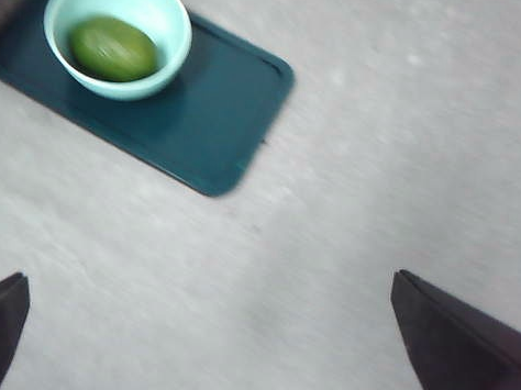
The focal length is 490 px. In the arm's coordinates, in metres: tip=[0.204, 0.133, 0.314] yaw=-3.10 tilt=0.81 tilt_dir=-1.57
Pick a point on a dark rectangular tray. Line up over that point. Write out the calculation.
Dark rectangular tray: pixel (212, 126)
Spot straight below the gripper: (190, 366)
Offset right in the image ≈ 0.016 m
Offset up in the image ≈ 0.210 m
Image right, in the arm's axes = (cos(yaw), sin(yaw)) = (cos(-3.10), sin(-3.10)) = (-0.999, -0.042)
Image up, in the arm's axes = (-sin(yaw), cos(yaw)) = (0.042, -0.999)
Move = offset right × image right + offset up × image up = 0.016 × (-0.999, -0.042) + 0.210 × (0.042, -0.999) = (-0.007, -0.210) m
Target = tip + move = (0.204, 0.133) + (-0.007, -0.210) = (0.197, -0.077) m
Distance to move = √((-0.007)² + (-0.210)²) = 0.210 m
Already lined up (within 0.02 m)? 0.210 ≥ 0.02, so no
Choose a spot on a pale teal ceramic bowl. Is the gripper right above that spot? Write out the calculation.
Pale teal ceramic bowl: pixel (168, 29)
Spot straight below the gripper: (190, 366)
Offset right in the image ≈ -0.028 m
Offset up in the image ≈ 0.285 m
Image right, in the arm's axes = (cos(yaw), sin(yaw)) = (cos(-3.10), sin(-3.10)) = (-0.999, -0.042)
Image up, in the arm's axes = (-sin(yaw), cos(yaw)) = (0.042, -0.999)
Move = offset right × image right + offset up × image up = -0.028 × (-0.999, -0.042) + 0.285 × (0.042, -0.999) = (0.040, -0.284) m
Target = tip + move = (0.204, 0.133) + (0.040, -0.284) = (0.244, -0.151) m
Distance to move = √(0.040² + (-0.284)²) = 0.287 m
Lined up (within 0.02 m)? 0.287 ≥ 0.02, so no
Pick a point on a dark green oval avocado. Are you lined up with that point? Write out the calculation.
Dark green oval avocado: pixel (112, 49)
Spot straight below the gripper: (190, 366)
Offset right in the image ≈ -0.074 m
Offset up in the image ≈ 0.247 m
Image right, in the arm's axes = (cos(yaw), sin(yaw)) = (cos(-3.10), sin(-3.10)) = (-0.999, -0.042)
Image up, in the arm's axes = (-sin(yaw), cos(yaw)) = (0.042, -0.999)
Move = offset right × image right + offset up × image up = -0.074 × (-0.999, -0.042) + 0.247 × (0.042, -0.999) = (0.084, -0.244) m
Target = tip + move = (0.204, 0.133) + (0.084, -0.244) = (0.288, -0.111) m
Distance to move = √(0.084² + (-0.244)²) = 0.258 m
Lined up (within 0.02 m)? 0.258 ≥ 0.02, so no
